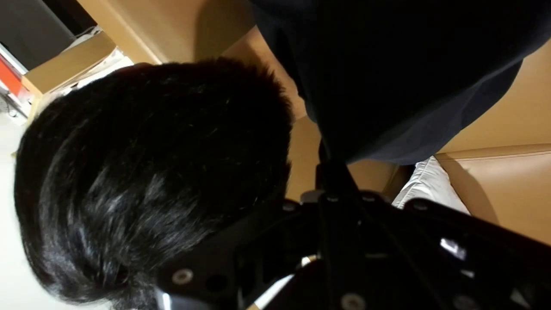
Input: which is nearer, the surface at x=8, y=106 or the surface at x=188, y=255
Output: surface at x=188, y=255
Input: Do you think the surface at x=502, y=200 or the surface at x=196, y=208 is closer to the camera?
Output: surface at x=196, y=208
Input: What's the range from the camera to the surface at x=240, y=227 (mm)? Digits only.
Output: 107
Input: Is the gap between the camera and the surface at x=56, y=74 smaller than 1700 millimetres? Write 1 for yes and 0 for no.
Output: 1
